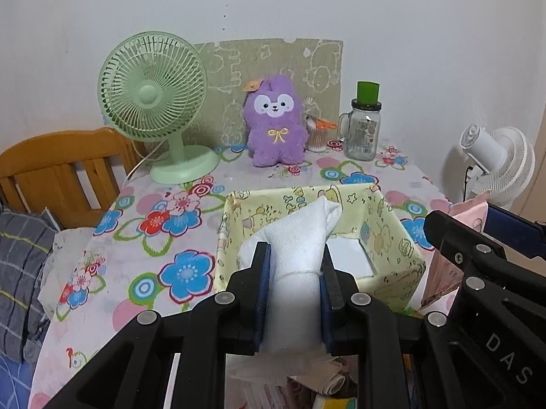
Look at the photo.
Query: Which one's further back, the purple plush toy @ 274,110 or the green desk fan @ 152,95?
Result: The purple plush toy
Query: Ignore everything else; how wide is the purple plush toy @ 274,110? Report lengths in m.
Result: 0.124 m
Query: Work out how far the yellow box @ 368,220 is from the green desk fan @ 152,95. Report lengths in m.
Result: 0.400 m
